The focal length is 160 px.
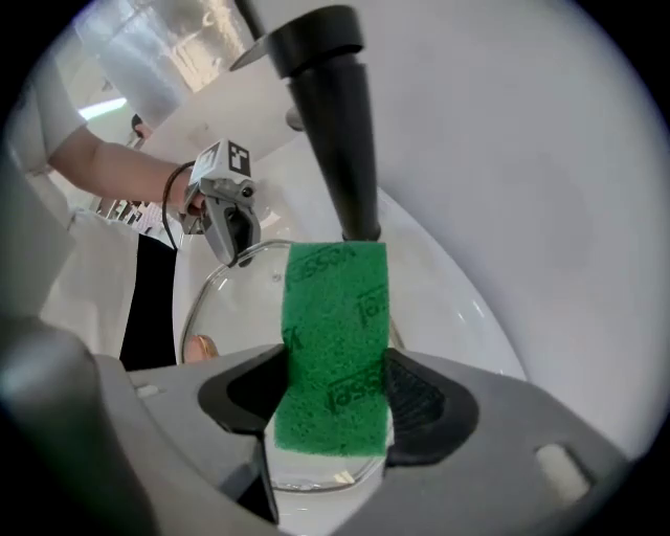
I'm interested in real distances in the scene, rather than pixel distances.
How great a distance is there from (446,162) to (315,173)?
7.96 inches

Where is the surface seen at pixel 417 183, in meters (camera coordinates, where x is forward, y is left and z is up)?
(0.145, -0.085, 0.088)

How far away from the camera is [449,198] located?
11.8cm

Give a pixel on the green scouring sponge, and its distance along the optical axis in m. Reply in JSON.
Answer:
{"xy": [336, 313], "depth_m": 0.100}

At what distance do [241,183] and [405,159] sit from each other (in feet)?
0.73

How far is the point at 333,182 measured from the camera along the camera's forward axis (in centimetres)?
11.2

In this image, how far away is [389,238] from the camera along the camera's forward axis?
0.555 ft

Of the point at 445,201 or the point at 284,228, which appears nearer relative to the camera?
the point at 445,201

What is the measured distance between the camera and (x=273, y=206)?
0.25 m

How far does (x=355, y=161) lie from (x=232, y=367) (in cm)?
13.7

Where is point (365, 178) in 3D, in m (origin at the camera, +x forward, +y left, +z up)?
(0.106, -0.021, 0.065)

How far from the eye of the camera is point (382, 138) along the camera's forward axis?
152 mm

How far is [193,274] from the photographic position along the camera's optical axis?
0.24 meters

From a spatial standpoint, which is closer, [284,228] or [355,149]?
[355,149]

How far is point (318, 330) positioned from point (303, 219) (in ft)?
0.55

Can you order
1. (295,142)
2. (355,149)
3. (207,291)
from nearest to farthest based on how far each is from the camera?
(355,149) < (207,291) < (295,142)

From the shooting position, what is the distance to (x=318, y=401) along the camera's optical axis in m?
0.09

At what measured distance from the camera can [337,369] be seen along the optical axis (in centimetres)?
9.3
